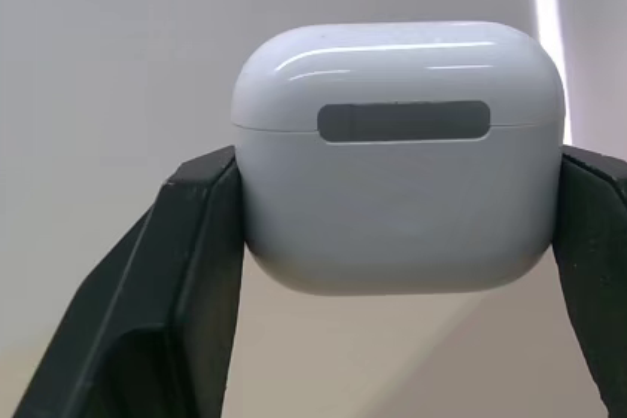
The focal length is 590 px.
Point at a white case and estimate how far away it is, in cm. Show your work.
Position in the image: (373, 210)
Edge pixels: (238, 160), (561, 155)
Span in the image = √((561 − 238)² + (160 − 155)²) = 323 px
Real span ≈ 4.7 cm
Distance = focal length × real span ÷ span in the image = 590 × 4.7 ÷ 323 = 8.6 cm
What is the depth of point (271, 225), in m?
0.088
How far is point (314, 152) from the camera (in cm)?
8.4
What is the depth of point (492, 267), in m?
0.087
